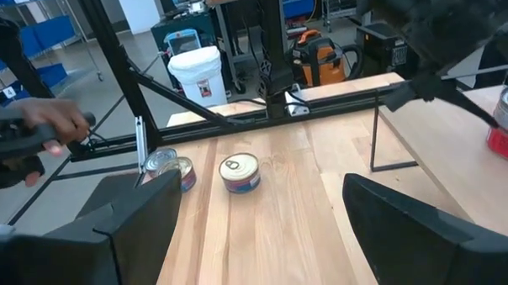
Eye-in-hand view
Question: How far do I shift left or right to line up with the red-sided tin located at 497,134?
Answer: My estimate is 11.4 inches right.

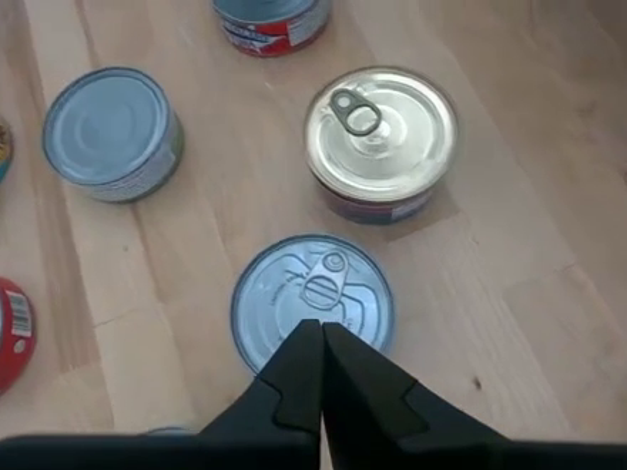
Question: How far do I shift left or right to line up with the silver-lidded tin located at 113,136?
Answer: My estimate is 4.7 inches left.

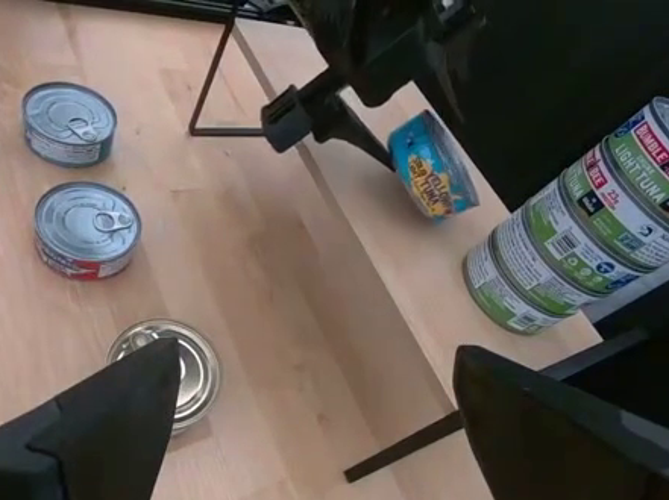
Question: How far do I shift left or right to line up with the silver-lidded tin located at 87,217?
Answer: My estimate is 6.9 inches left.

